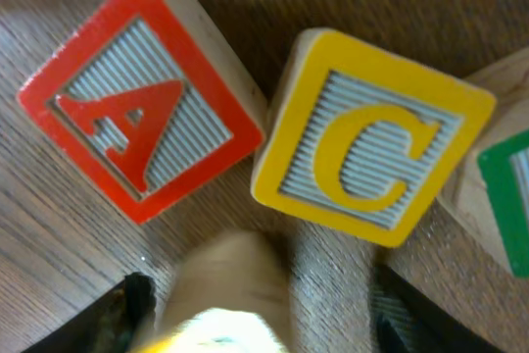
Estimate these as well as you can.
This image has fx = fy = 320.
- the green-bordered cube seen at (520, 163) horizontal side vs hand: Right
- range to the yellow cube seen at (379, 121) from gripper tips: 6.6 centimetres
